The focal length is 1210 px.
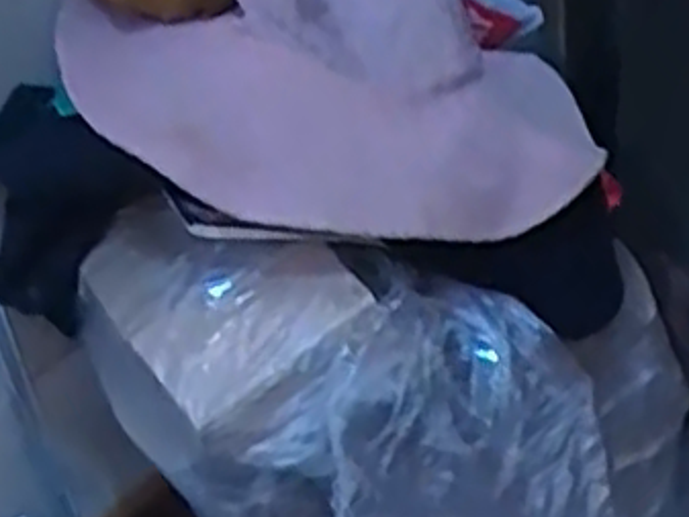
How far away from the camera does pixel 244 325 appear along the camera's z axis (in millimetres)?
670

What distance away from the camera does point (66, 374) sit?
87.2 centimetres

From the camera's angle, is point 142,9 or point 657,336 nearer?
point 142,9

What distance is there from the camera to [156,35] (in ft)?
2.46

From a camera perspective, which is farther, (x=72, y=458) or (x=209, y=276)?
(x=72, y=458)

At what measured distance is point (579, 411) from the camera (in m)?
0.72

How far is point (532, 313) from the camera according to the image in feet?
2.39

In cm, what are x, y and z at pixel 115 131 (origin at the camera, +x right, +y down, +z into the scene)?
(-13.0, -7.2, 68.7)

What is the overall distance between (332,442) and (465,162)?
176mm

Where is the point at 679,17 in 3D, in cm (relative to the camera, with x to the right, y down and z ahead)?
(23.2, -16.7, 81.8)

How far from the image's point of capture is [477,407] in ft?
2.27

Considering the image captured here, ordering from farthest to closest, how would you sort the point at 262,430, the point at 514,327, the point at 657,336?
the point at 657,336 → the point at 514,327 → the point at 262,430

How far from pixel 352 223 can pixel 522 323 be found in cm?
13.5

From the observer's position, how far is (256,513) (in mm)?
747

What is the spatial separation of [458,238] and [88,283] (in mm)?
235

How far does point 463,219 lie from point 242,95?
0.469 ft

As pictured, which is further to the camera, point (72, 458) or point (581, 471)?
point (72, 458)

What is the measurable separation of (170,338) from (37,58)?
19.1cm

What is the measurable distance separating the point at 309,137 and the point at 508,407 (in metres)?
0.20

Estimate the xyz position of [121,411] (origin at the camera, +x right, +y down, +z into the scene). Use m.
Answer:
(-0.146, 0.100, 0.802)

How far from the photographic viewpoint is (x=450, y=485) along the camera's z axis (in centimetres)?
67.4

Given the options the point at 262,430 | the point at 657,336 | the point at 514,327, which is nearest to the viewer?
the point at 262,430

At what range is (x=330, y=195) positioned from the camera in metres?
0.66
